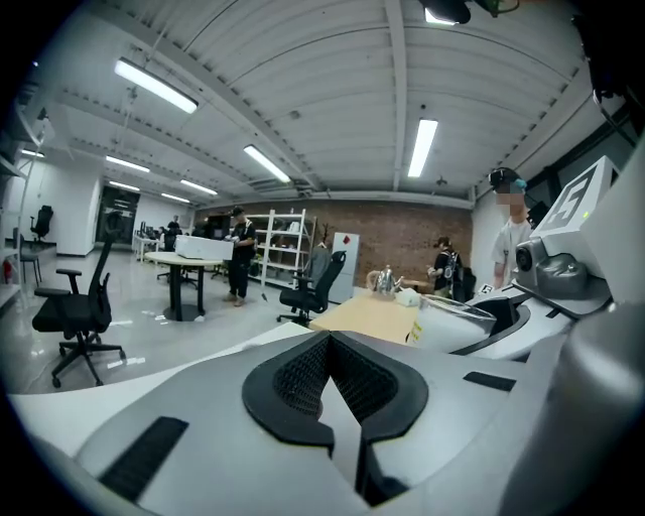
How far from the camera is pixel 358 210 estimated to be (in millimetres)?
3571

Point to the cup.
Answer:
[453, 324]

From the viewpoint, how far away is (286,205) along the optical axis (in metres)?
4.264

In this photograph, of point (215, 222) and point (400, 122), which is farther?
point (215, 222)

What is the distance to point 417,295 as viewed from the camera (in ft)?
2.890

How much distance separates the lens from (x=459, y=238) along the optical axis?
2762 millimetres

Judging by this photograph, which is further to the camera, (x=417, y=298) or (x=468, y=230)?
(x=468, y=230)

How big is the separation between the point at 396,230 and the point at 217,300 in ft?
12.446

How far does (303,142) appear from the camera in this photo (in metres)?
2.231

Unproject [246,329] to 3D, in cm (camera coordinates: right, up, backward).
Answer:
(-94.4, -85.9, -157.6)

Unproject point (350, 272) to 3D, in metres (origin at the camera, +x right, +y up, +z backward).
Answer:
(0.467, -0.328, -3.002)

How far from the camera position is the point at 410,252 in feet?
10.301

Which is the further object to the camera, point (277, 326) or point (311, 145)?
point (311, 145)

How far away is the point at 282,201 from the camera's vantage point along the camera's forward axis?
4.321 metres

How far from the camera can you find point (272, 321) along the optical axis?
189.3 cm

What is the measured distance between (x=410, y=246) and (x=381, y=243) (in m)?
0.659

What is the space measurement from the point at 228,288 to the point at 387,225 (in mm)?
3763

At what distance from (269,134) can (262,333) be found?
278.0cm
